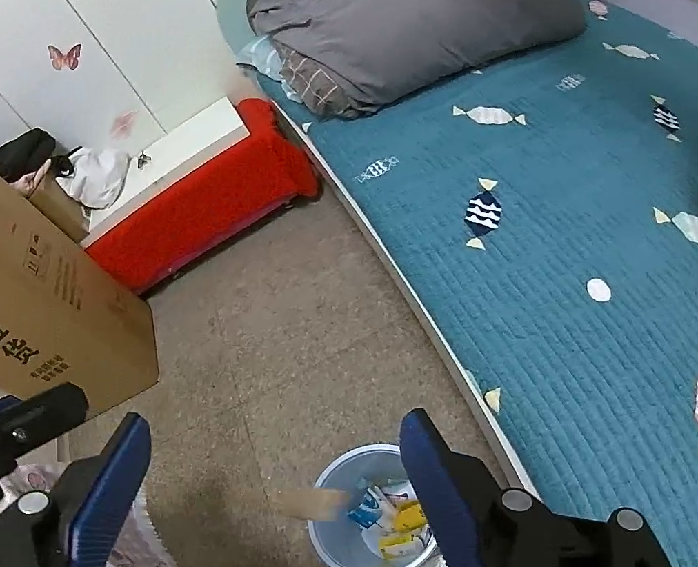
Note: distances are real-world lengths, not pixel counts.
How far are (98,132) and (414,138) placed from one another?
116.2 centimetres

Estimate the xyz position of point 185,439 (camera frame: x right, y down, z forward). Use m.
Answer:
(-0.476, 0.467, 1.139)

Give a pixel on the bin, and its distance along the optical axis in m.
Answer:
(329,548), 0.658 m

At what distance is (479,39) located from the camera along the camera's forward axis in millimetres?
894

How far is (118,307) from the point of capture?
1.261m

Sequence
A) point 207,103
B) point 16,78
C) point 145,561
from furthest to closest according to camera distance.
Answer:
point 207,103 → point 16,78 → point 145,561

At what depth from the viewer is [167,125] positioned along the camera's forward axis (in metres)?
1.430

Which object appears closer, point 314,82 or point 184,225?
point 314,82

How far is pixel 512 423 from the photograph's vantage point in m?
0.523

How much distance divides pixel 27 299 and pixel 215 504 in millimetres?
756

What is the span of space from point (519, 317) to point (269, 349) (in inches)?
32.36

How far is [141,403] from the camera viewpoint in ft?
4.143

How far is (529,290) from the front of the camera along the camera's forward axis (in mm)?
618

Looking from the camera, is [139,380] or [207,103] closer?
[139,380]

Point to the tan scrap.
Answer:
(313, 504)

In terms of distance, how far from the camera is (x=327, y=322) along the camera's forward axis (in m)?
1.232

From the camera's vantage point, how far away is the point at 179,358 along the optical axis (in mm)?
1325

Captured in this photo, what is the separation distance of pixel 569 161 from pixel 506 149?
0.134 meters

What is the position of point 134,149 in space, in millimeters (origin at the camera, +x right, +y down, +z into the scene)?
(-801, -532, 1430)
